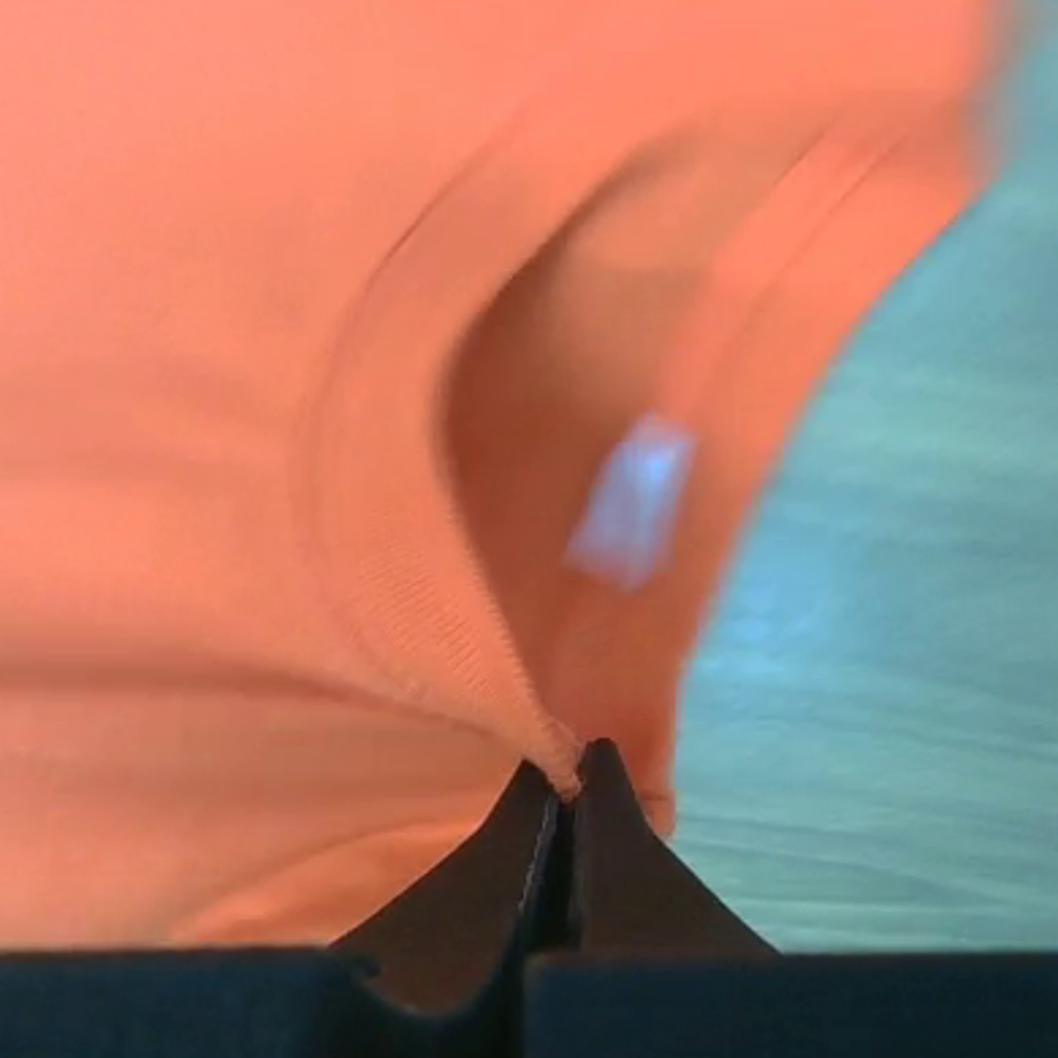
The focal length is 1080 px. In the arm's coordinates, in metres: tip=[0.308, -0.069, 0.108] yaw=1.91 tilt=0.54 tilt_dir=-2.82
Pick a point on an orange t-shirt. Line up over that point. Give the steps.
Orange t-shirt: pixel (215, 318)
Going straight down, the gripper lands at: (589, 587)
Gap right in the picture ~ -0.072 m
Gap up in the picture ~ 0.057 m
Picture right, in the arm's axes = (cos(yaw), sin(yaw)) = (cos(1.91), sin(1.91)) = (-0.333, 0.943)
Picture up, in the arm's axes = (-sin(yaw), cos(yaw)) = (-0.943, -0.333)
Move = gap right * picture right + gap up * picture up = -0.072 * (-0.333, 0.943) + 0.057 * (-0.943, -0.333) = (-0.030, -0.087) m
Target = tip + move = (0.308, -0.069) + (-0.030, -0.087) = (0.278, -0.156) m
Distance to move = sqrt((-0.030)**2 + (-0.087)**2) = 0.092 m
Already lined up (within 0.02 m)? 0.092 >= 0.02, so no
